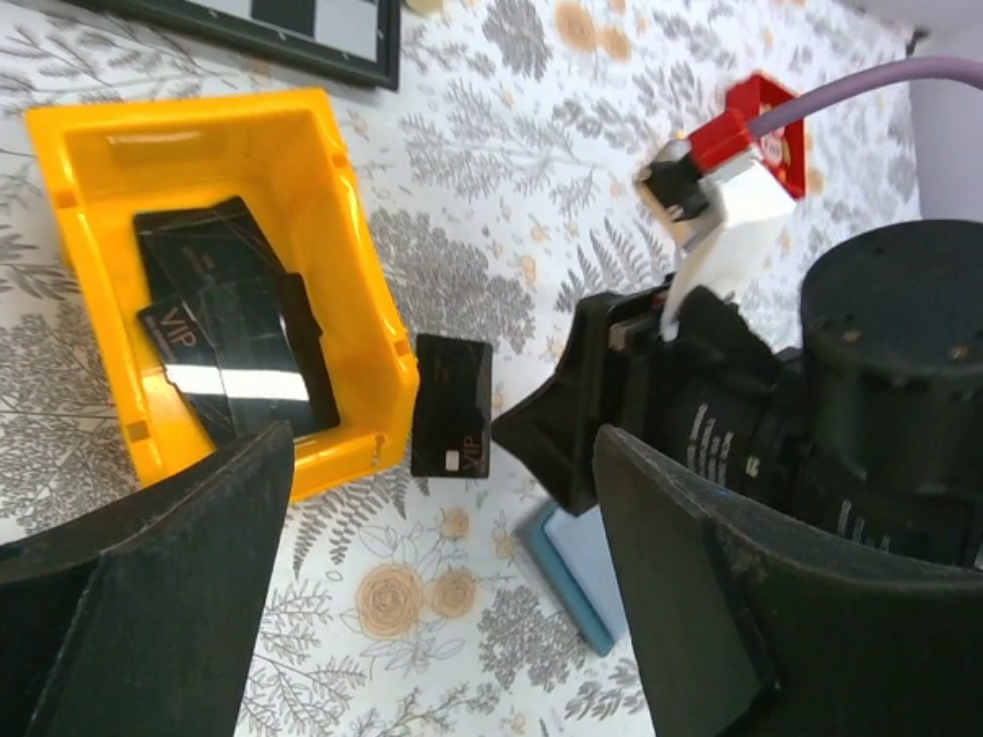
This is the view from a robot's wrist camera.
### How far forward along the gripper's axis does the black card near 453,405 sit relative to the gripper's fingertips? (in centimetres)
about 14.7 centimetres

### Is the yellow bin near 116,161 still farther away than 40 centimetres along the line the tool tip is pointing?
no

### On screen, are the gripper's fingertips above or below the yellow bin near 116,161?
below

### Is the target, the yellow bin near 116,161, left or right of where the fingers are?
left

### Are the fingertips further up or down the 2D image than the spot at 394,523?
up

